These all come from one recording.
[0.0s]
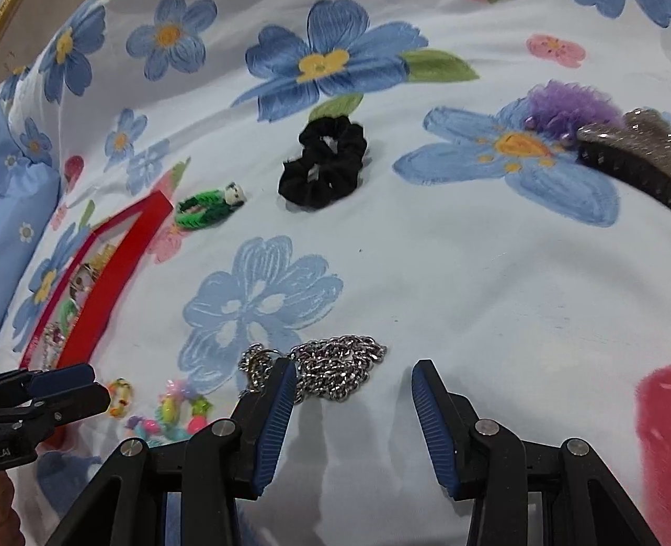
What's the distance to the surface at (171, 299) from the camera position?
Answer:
21.6 cm
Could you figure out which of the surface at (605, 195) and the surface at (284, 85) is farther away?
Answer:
the surface at (284, 85)
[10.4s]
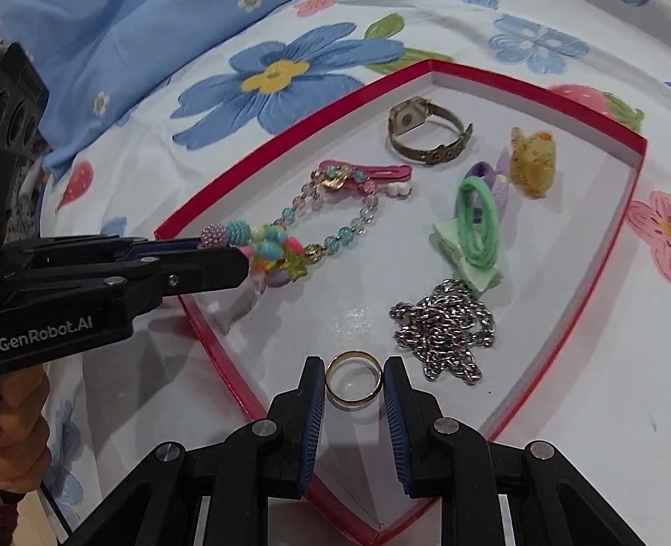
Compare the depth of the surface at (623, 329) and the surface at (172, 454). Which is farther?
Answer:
the surface at (623, 329)
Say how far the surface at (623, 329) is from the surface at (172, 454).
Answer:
18.5 cm
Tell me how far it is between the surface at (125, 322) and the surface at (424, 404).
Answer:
9.5 cm
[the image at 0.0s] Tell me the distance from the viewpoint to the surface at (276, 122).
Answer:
32.3 cm
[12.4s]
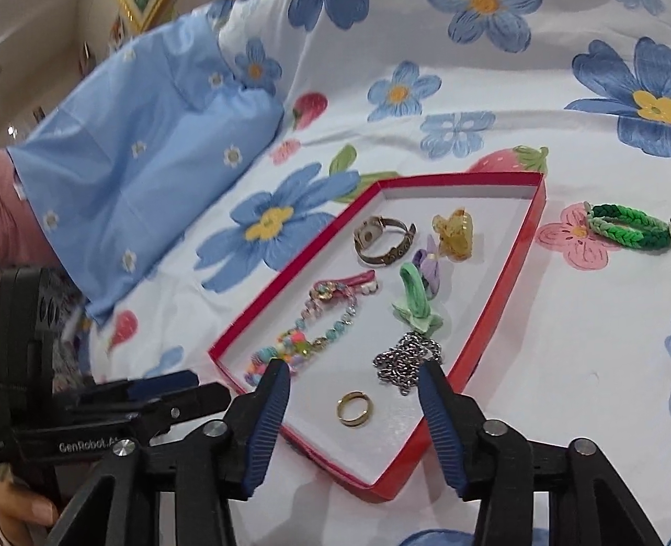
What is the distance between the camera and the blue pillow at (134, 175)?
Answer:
65.5 cm
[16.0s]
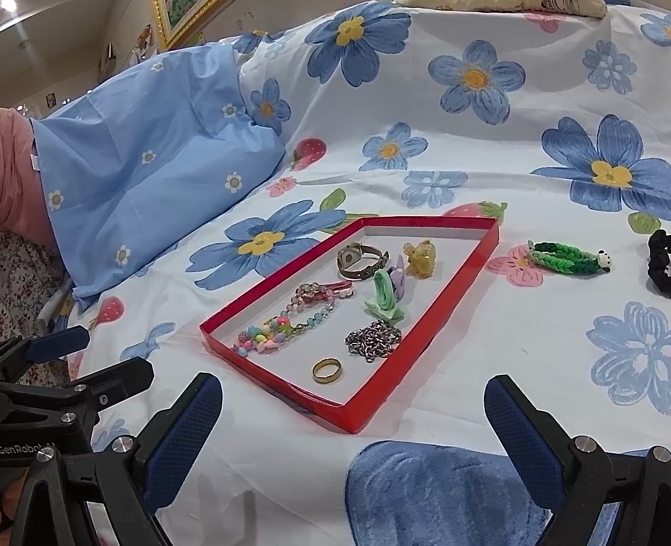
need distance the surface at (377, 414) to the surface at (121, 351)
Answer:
34.8 cm
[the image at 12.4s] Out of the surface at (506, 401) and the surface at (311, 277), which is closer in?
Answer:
the surface at (506, 401)
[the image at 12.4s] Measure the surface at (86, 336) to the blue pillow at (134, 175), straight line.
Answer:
41.5 cm
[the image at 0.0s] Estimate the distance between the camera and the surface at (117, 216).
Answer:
36.5 cm
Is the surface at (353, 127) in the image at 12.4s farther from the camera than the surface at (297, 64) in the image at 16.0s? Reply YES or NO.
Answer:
NO
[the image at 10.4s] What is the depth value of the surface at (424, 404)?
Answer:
8.9 cm
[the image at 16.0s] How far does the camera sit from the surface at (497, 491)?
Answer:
10.3 cm
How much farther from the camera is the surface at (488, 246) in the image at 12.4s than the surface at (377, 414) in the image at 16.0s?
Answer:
5.7 cm
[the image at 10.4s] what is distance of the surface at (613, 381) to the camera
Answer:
9.7 cm
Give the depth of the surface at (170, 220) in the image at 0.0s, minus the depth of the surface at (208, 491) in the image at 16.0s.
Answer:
16.7 cm
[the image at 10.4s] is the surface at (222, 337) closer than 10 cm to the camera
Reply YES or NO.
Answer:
NO
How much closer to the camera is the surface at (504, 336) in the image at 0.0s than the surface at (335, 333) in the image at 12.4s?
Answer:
14.1 cm
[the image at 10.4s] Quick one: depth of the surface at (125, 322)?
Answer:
8.4 cm
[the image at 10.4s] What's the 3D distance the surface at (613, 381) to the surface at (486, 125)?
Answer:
19.5 cm
